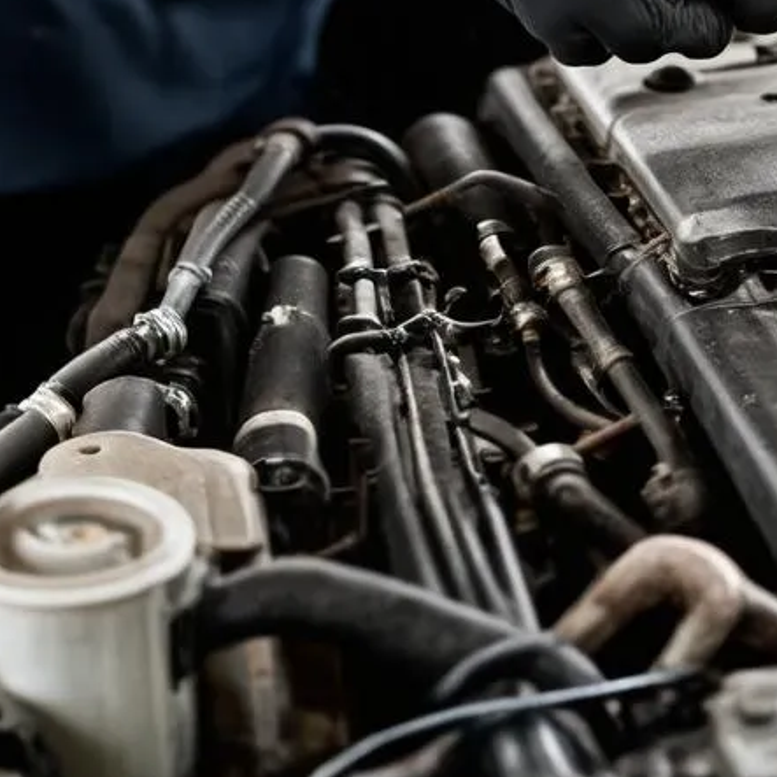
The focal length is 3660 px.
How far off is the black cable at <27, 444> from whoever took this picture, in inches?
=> ~54.0 in
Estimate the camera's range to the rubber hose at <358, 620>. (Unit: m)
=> ~1.213 m
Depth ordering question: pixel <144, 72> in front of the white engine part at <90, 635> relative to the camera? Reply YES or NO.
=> NO
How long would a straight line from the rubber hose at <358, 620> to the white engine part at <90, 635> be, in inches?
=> ~3.6 in
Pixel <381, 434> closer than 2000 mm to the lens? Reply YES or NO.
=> YES
